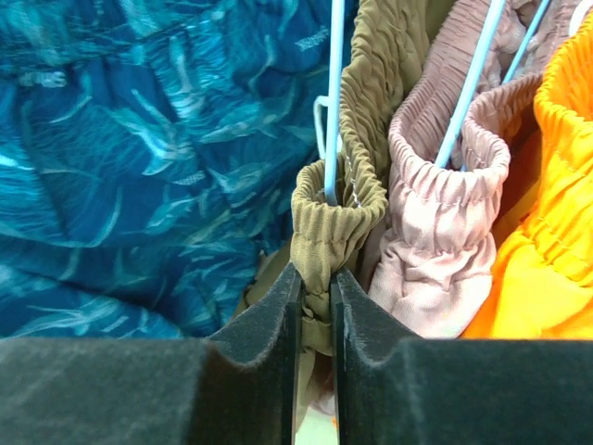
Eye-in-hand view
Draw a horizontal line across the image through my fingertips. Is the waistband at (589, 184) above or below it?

Above

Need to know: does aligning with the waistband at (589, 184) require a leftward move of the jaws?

No

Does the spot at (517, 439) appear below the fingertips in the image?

Yes

